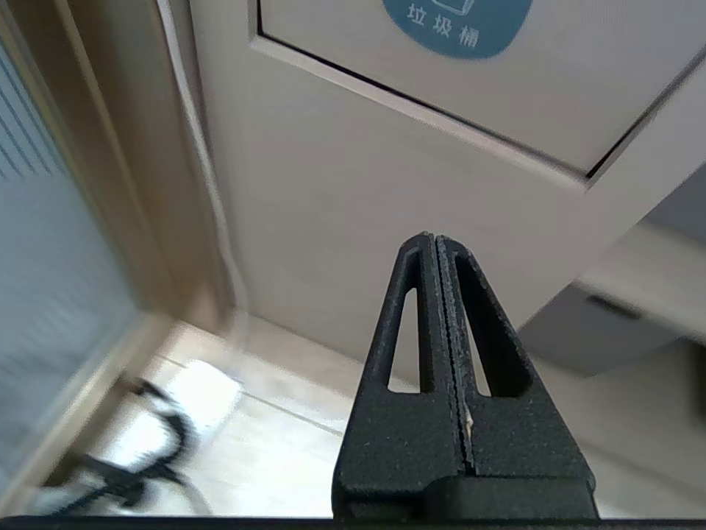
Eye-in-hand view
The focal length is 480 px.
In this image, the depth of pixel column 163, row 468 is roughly 72.1 centimetres.
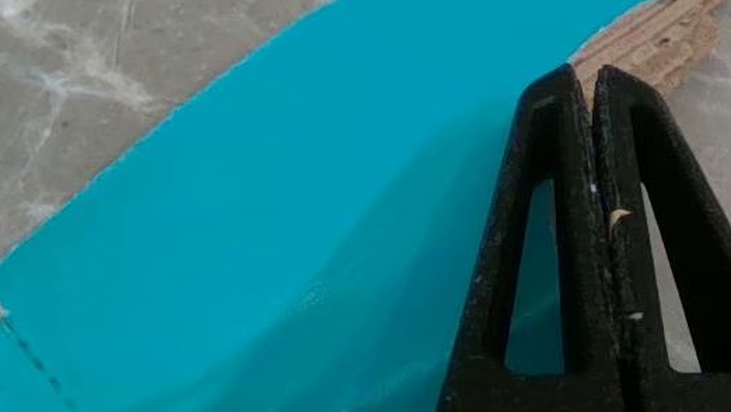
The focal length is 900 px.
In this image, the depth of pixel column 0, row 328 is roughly 12.5 centimetres.
